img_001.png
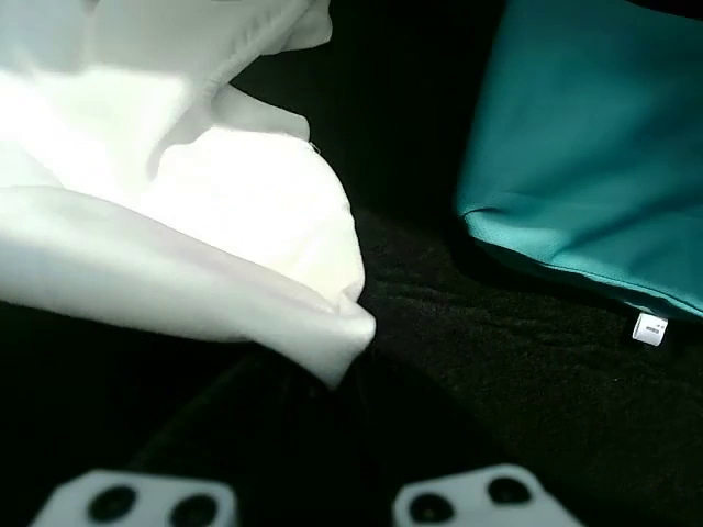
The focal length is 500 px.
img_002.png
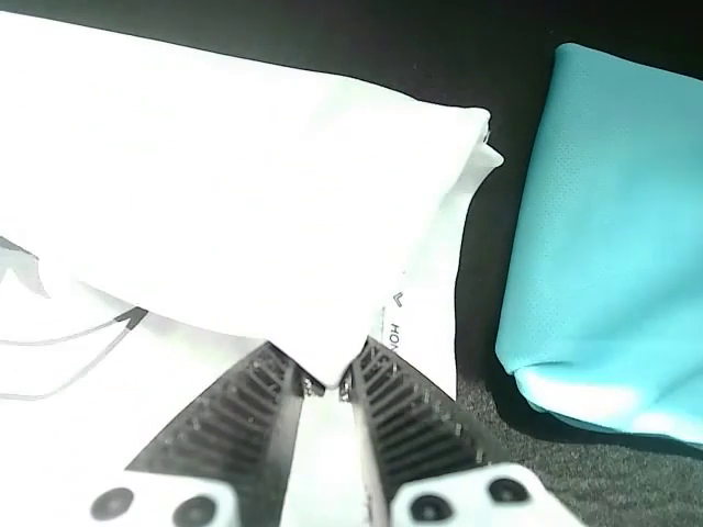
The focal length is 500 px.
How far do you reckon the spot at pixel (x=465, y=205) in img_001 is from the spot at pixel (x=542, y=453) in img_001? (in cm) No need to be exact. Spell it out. Fifteen centimetres
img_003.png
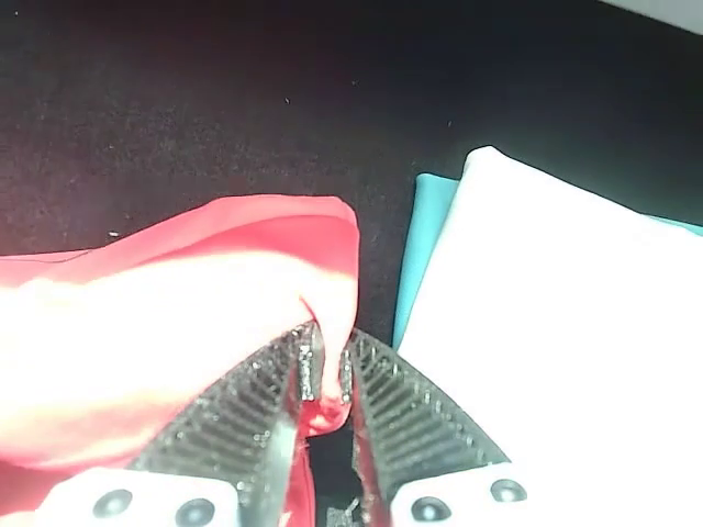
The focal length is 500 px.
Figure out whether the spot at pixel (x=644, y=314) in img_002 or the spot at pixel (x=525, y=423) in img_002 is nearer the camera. The spot at pixel (x=644, y=314) in img_002
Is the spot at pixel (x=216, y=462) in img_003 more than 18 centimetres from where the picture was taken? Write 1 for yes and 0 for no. 0
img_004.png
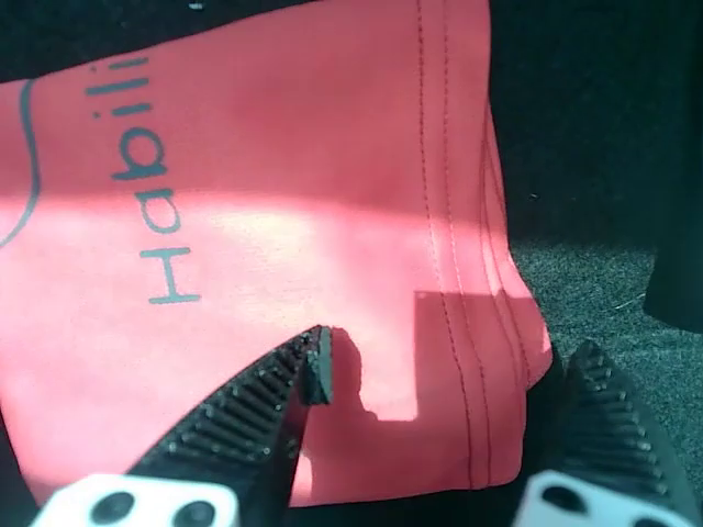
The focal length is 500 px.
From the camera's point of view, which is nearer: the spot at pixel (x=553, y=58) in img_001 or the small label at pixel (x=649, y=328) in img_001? The spot at pixel (x=553, y=58) in img_001
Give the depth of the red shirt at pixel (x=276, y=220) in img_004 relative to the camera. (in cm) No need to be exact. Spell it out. Fourteen centimetres
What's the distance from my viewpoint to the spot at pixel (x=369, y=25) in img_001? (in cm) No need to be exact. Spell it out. Twenty-four centimetres
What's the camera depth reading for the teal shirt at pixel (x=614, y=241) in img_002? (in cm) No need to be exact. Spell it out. Eighteen centimetres
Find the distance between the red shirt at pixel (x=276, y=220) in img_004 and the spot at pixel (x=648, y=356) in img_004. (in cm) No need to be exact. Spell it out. Thirteen centimetres
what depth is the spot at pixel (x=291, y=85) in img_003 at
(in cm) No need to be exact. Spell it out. Twenty-seven centimetres
